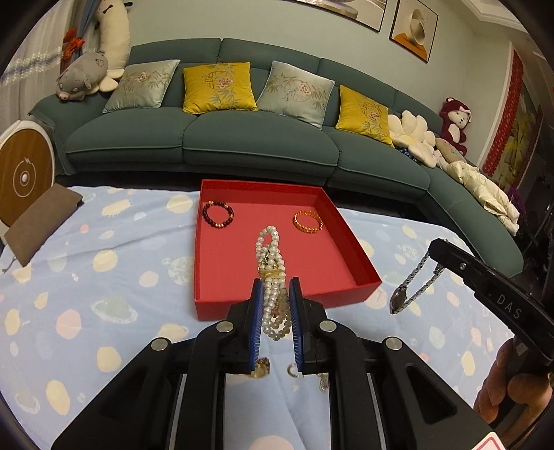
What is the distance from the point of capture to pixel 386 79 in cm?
129.3

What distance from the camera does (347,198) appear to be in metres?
1.350

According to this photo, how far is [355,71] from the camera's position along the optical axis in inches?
47.19

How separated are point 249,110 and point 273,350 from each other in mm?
1184

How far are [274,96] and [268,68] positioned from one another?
303 mm

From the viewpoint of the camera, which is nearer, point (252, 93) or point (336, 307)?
point (336, 307)

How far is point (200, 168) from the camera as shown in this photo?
2.920ft

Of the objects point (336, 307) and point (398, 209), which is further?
point (398, 209)

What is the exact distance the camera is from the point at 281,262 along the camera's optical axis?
142 mm

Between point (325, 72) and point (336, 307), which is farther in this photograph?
point (325, 72)

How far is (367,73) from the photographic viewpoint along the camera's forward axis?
1264 millimetres

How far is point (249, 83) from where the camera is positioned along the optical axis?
41.70 inches

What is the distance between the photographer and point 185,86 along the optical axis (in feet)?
3.139

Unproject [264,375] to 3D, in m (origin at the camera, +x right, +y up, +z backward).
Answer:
(-0.014, -0.152, -0.193)

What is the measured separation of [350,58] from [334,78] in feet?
0.945

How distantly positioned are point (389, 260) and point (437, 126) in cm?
204.6

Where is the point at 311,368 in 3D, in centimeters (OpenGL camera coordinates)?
(1.1, -4.6, -6.2)

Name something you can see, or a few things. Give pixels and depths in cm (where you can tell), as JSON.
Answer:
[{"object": "red box", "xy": [350, 249], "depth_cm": 33.7}, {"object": "pearl necklace", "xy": [272, 256]}]
